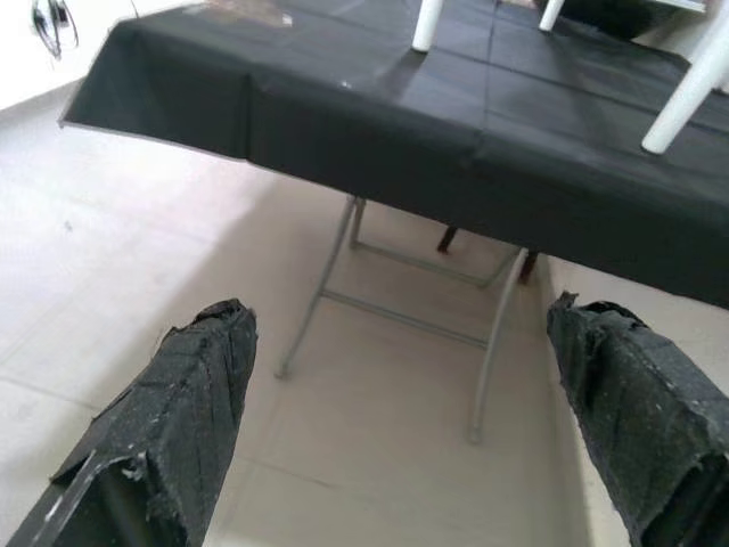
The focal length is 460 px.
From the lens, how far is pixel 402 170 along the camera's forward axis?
0.492 m

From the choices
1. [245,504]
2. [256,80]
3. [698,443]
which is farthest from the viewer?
[245,504]

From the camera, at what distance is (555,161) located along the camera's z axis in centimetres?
46.8

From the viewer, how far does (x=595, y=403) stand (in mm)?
84

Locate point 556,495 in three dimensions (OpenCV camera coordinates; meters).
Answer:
(0.372, 0.440, 0.892)

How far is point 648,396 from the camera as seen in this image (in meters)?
0.071

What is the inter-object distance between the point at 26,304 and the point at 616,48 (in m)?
1.374

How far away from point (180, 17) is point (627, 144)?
1.734 ft

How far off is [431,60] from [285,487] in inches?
29.74

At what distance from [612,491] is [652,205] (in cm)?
47.0

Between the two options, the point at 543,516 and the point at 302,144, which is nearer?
the point at 302,144

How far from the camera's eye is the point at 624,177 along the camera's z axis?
0.465m

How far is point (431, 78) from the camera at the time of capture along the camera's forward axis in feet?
1.836

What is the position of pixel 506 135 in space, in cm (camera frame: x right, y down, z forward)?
(14.7, -13.8, 47.7)

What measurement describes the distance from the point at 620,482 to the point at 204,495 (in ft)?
0.227

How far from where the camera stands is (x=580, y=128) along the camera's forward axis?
537 mm

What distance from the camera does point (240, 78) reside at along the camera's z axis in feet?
1.564

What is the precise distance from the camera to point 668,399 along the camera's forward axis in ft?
0.220

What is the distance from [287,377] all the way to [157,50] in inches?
28.02

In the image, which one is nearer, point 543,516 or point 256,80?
point 256,80

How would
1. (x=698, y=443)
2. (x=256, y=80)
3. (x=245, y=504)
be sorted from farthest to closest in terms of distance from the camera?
(x=245, y=504) → (x=256, y=80) → (x=698, y=443)

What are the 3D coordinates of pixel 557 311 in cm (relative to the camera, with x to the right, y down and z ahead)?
(4.2, 1.0, 10.1)

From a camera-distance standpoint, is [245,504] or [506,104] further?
[245,504]
